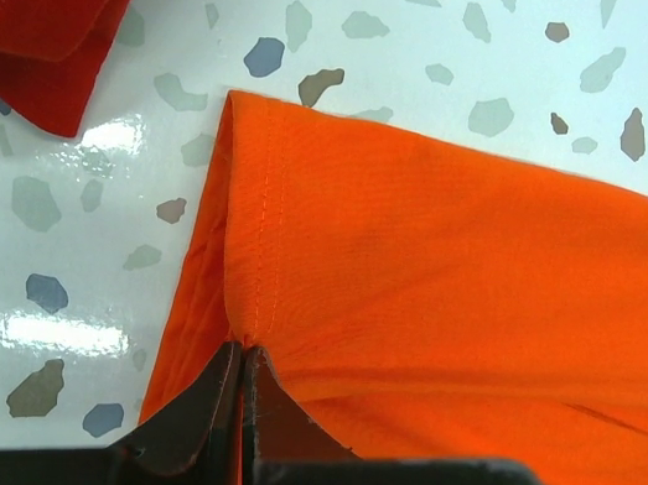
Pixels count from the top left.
Centering the tool tip on the orange cloth near <451, 301> calls for a sideways translation of 74 mm to the right.
Centering the tool tip on the smooth cloth near <30, 36> calls for a sideways translation of 47 mm to the left.
Looking down the gripper's axis, the fingertips are behind the smooth cloth near <30, 36> by 33 mm.
Depth-wise, along the approach, the orange cloth near <451, 301> lies in front of the fingers by 29 mm.
